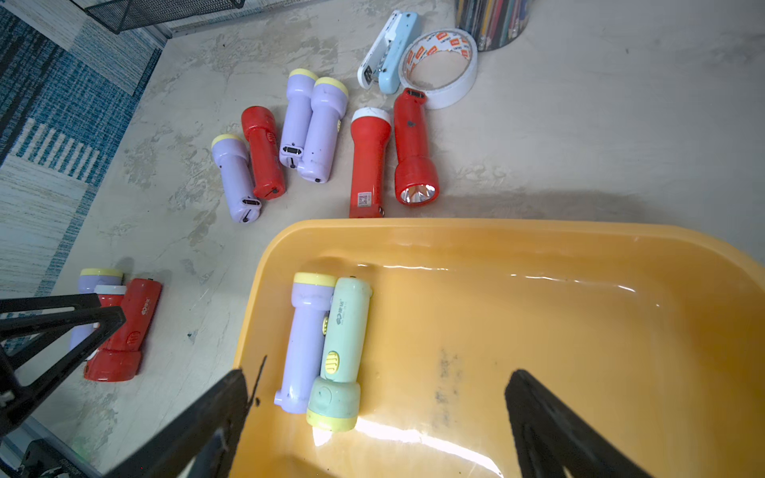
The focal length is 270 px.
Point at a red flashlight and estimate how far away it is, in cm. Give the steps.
Location: (415, 170)
Edges: (403, 91), (419, 205)
Size in the image = √((419 - 403)² + (205 - 91)²) = 115 px
Physical size ≈ 12.1 cm
Depth = focal length · physical size / size in the image = 270 · 12.1 / 115 = 28.4 cm
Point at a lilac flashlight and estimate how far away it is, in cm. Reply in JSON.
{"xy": [312, 287], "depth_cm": 26.4}
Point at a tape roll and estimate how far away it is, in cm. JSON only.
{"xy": [450, 38], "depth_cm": 32.9}
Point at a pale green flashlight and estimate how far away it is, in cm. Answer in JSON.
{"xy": [336, 392], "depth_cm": 23.4}
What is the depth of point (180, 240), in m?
0.413
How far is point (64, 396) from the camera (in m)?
0.401
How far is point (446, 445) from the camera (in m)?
0.230
